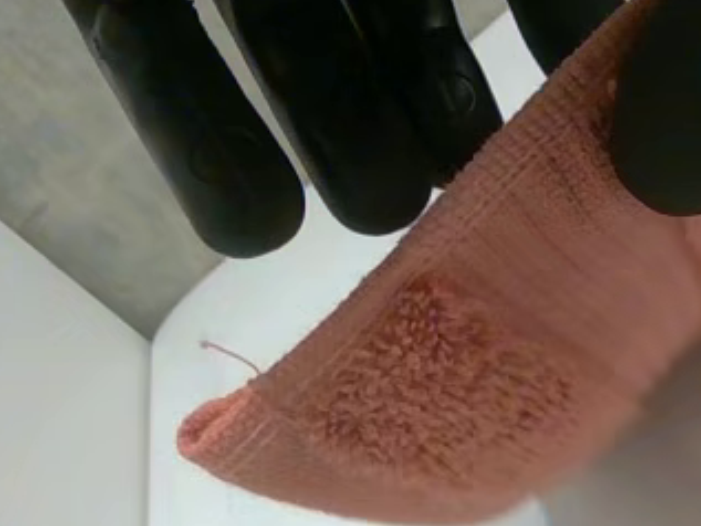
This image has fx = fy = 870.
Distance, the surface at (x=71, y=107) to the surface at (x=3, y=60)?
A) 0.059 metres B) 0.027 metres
A
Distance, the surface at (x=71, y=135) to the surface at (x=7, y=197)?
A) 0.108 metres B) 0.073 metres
B
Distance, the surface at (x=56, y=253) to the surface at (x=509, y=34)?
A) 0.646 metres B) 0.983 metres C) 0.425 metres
C
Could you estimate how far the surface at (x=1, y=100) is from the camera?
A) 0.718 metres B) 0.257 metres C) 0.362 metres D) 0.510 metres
A
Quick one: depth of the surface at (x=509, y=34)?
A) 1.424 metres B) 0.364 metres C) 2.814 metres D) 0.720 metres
D
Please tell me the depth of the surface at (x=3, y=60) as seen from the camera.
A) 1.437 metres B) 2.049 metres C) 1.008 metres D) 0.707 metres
D
